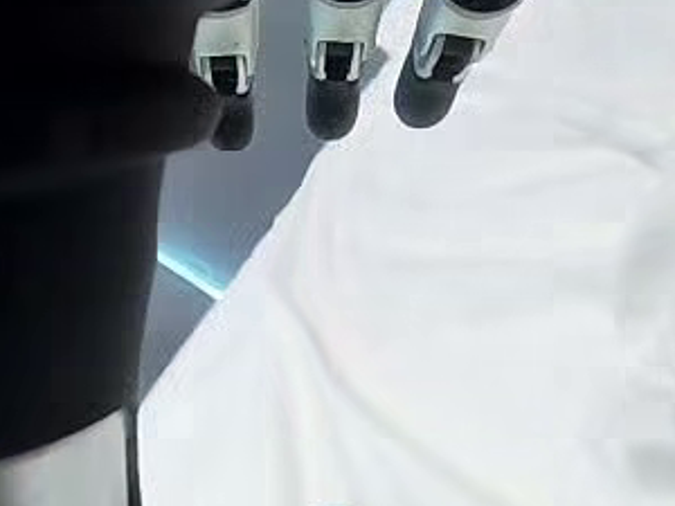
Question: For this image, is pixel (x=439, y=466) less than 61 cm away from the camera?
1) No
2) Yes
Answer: 2

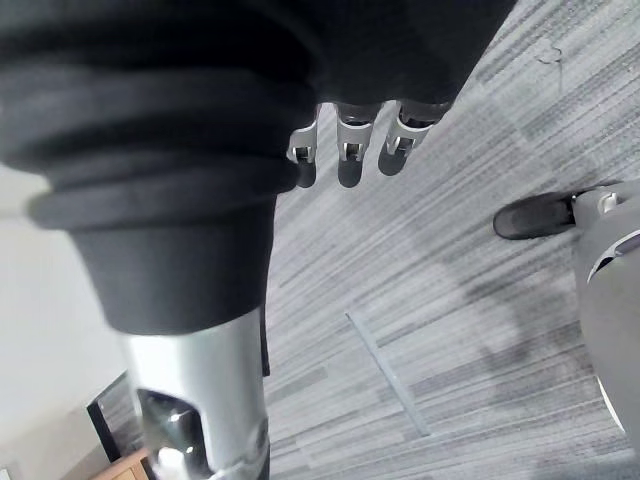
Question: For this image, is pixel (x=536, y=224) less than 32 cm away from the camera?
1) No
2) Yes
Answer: 1

